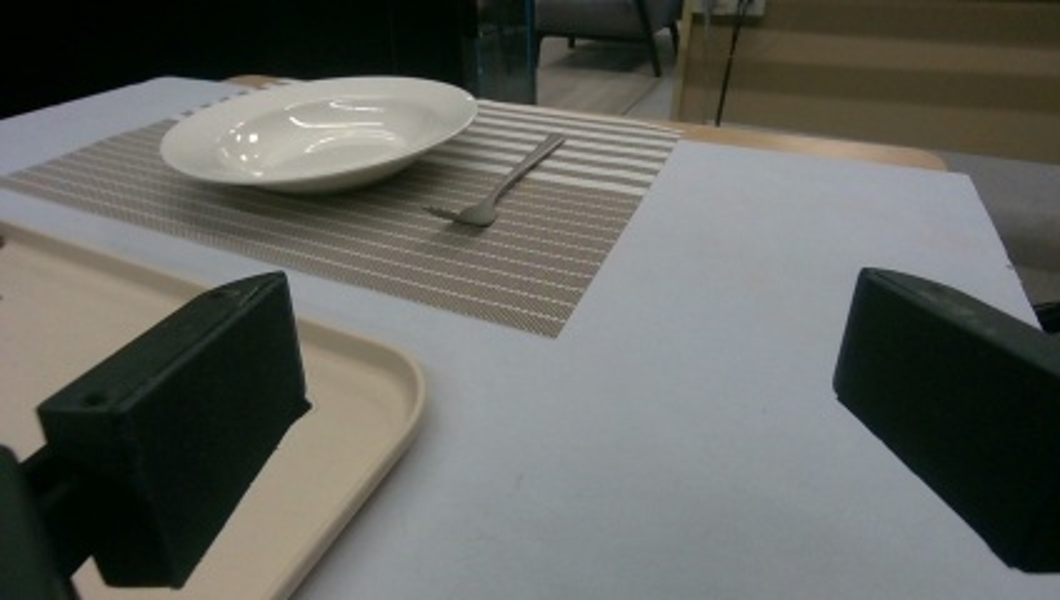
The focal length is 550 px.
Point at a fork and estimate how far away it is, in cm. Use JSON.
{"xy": [476, 216], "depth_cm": 33.0}
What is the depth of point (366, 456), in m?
0.189
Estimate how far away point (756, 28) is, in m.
1.325
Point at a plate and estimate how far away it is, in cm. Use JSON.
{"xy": [318, 136], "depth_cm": 43.2}
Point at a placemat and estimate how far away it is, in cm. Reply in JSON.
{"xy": [506, 273], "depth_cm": 28.3}
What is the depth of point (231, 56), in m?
1.129
